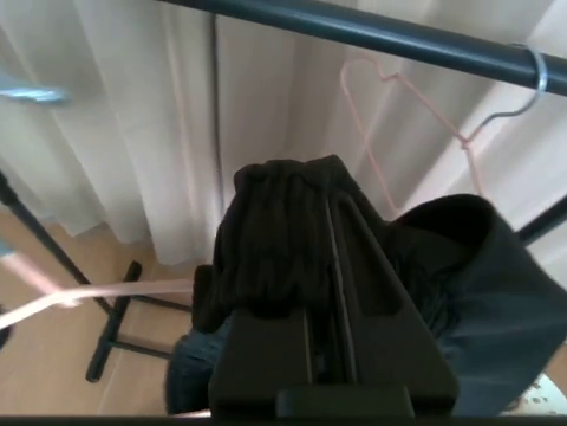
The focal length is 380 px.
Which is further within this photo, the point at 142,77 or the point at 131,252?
the point at 131,252

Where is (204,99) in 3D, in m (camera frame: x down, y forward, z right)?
(-0.217, 0.724, -0.152)

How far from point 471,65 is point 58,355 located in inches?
54.13

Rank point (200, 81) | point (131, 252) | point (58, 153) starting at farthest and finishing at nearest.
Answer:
1. point (131, 252)
2. point (58, 153)
3. point (200, 81)

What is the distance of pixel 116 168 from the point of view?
1.061 meters

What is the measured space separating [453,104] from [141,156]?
0.697 metres

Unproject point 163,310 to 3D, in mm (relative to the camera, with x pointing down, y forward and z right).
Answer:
(341, 1315, -422)

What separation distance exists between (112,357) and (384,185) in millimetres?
1002

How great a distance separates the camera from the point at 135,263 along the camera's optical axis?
1401 mm

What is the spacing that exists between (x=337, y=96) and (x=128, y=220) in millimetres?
904

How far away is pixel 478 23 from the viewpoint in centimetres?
55.0

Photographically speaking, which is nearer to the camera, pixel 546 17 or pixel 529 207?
pixel 546 17

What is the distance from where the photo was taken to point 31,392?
111.8 cm

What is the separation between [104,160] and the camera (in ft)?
3.378

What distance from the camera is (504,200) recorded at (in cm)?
78.7

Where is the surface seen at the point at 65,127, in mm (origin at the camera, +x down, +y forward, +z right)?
(-213, 924, -543)

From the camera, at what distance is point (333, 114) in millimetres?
733

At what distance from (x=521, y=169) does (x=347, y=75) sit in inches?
14.69

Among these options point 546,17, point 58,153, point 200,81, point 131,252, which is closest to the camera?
point 546,17

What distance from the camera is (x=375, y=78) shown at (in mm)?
706

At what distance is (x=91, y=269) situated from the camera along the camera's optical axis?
136.9 centimetres

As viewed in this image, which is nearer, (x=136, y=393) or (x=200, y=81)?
(x=200, y=81)

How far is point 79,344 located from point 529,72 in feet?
4.497
